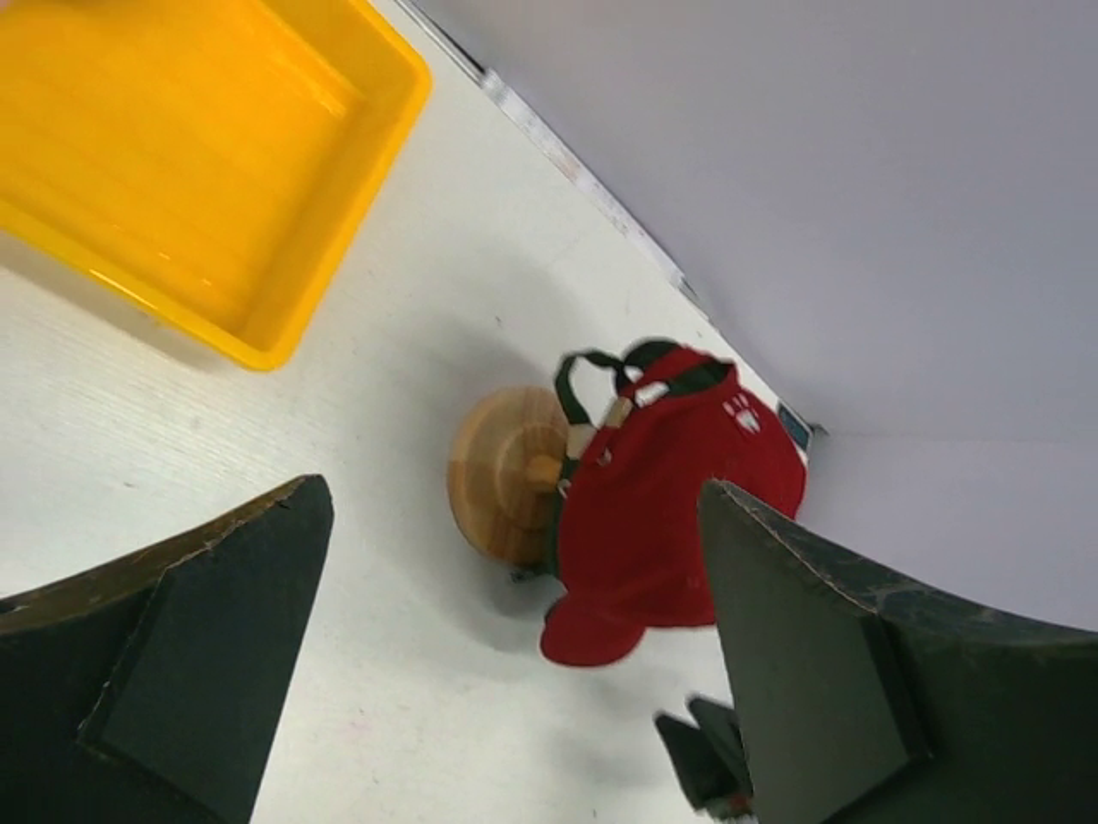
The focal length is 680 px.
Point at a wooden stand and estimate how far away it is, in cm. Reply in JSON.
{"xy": [512, 438], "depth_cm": 56.1}
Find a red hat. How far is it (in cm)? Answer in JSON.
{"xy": [680, 428], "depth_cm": 40.1}
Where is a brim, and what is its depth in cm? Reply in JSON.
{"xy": [580, 636], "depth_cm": 49.9}
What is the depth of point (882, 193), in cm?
56.7
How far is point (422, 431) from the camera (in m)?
0.534
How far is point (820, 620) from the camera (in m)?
0.085
